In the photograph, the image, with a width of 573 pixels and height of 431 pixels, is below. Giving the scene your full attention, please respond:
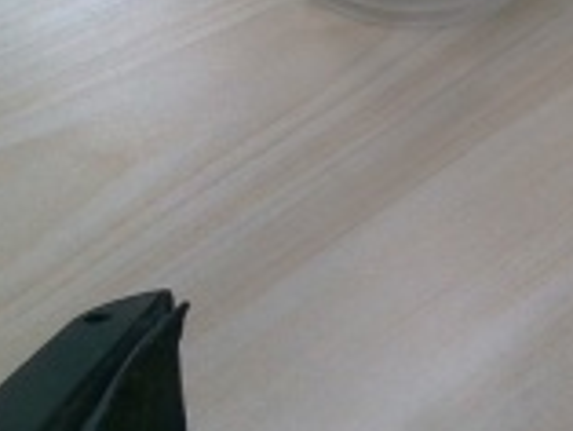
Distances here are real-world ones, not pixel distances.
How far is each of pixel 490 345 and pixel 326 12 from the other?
113 millimetres

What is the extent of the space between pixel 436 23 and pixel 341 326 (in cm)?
10.1

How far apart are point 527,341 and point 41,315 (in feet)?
0.330

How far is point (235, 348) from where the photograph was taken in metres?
0.163

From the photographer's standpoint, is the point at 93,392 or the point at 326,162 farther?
the point at 326,162

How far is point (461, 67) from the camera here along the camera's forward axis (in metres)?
0.213

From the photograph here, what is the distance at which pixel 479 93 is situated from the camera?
0.206 meters

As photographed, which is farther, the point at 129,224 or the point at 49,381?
the point at 129,224

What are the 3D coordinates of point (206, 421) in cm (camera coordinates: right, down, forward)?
(-1.5, 4.0, 15.3)

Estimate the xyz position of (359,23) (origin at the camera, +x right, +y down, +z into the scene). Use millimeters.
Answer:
(21, -53, 226)

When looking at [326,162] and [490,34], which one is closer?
[326,162]

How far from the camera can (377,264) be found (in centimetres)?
17.3

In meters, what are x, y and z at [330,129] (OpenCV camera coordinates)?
(0.012, -0.021, 0.201)

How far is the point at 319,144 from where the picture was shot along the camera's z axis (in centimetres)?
19.7

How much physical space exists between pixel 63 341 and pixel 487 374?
0.095 metres

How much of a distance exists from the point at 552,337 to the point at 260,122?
0.090m

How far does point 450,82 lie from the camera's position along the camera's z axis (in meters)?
0.210

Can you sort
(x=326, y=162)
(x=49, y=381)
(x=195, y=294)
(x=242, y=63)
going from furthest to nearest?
(x=242, y=63) > (x=326, y=162) > (x=195, y=294) > (x=49, y=381)

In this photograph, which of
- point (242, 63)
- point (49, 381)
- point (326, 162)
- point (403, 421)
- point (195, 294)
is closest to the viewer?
point (49, 381)

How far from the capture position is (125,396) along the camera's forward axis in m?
0.083

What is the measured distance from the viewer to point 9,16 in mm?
233

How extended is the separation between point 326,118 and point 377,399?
0.079 metres

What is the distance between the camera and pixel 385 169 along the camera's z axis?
7.52 inches
